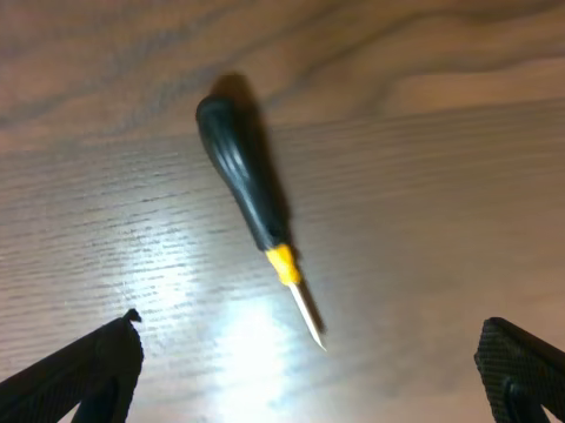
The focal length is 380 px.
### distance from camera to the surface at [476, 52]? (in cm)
about 16.7 centimeters

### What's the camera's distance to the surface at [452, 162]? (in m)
about 0.185 meters

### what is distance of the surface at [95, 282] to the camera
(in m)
about 0.214 meters

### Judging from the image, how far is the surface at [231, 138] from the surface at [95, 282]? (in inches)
about 4.6 inches

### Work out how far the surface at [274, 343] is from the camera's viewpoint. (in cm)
about 22.6 centimeters

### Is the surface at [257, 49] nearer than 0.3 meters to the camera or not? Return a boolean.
true

